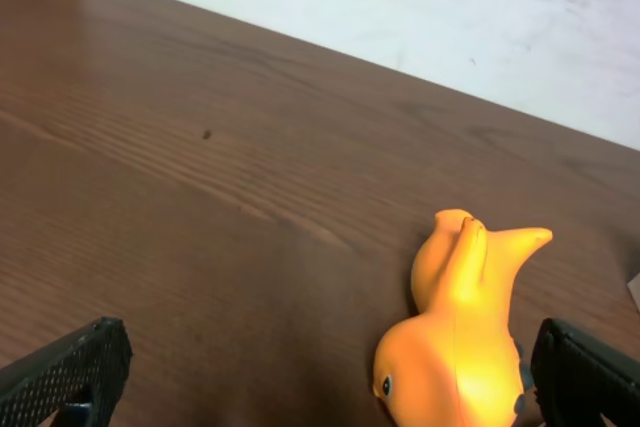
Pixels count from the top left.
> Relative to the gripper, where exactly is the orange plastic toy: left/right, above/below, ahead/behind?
Right 2.1 inches; down 3.2 inches; forward 2.3 inches
